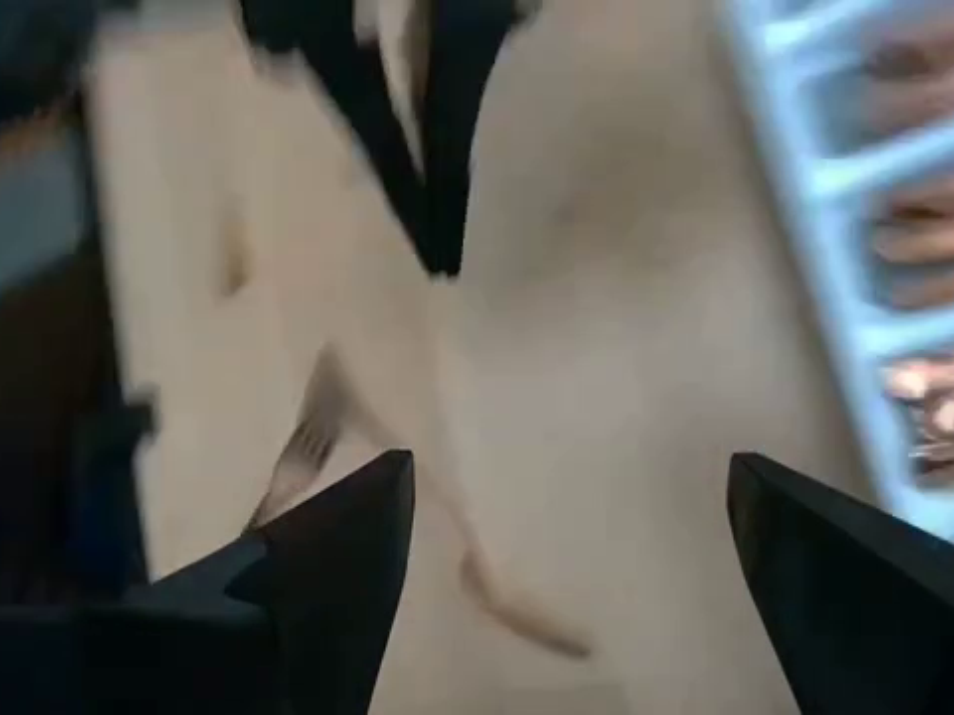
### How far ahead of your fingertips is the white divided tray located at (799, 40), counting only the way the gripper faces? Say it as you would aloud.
seven inches

